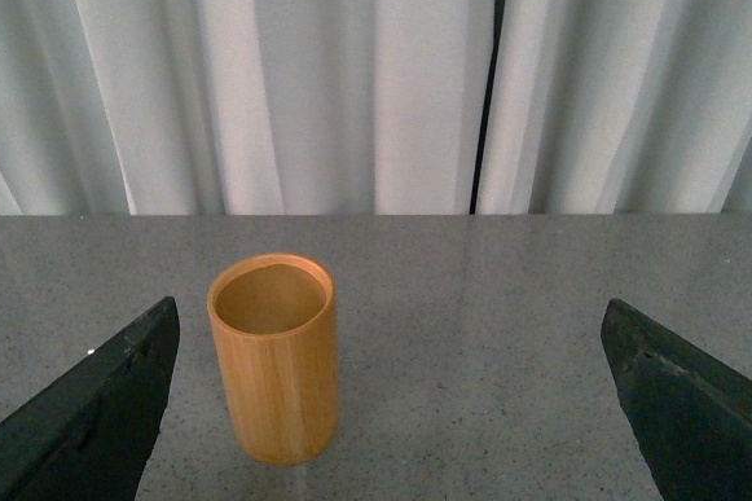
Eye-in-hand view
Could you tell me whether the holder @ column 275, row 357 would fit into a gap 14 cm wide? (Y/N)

Y.

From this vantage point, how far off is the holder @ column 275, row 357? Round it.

Depth: 30 cm.

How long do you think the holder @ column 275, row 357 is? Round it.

I'd guess 15 cm.

